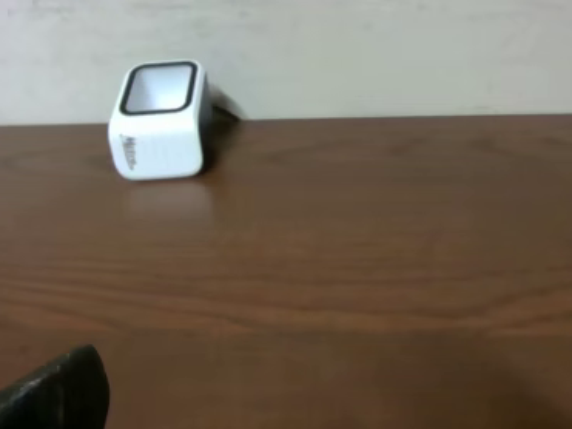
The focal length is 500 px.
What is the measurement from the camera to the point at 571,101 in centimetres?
53.5

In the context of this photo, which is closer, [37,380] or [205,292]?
[37,380]

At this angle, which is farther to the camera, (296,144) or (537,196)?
(296,144)

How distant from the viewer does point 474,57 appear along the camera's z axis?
0.52 metres

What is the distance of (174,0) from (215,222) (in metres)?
0.26

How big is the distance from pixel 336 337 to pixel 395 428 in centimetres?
7.2

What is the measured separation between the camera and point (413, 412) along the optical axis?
0.884 ft

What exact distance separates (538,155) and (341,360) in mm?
325

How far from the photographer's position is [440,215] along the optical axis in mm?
417

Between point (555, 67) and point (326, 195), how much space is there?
0.993 ft

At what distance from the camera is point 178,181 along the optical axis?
51.3 centimetres

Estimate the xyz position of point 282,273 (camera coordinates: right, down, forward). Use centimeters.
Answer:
(-0.1, 4.4, 38.0)

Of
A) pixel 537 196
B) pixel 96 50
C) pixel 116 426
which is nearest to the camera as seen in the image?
pixel 116 426

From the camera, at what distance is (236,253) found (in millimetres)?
406

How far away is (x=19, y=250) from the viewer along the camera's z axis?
44.1cm

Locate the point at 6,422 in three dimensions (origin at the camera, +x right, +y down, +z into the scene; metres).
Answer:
(-0.037, 0.028, 0.074)

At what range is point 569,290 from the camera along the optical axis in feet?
1.07

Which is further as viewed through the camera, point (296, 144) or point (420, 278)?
point (296, 144)

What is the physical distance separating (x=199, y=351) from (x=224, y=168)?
241 mm

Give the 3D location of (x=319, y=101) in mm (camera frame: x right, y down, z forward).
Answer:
(41, -133, 581)

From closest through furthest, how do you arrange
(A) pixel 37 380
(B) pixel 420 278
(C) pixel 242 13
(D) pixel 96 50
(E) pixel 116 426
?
(A) pixel 37 380, (E) pixel 116 426, (B) pixel 420 278, (C) pixel 242 13, (D) pixel 96 50

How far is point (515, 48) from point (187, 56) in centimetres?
36.5

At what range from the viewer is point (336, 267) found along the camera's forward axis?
0.38 metres
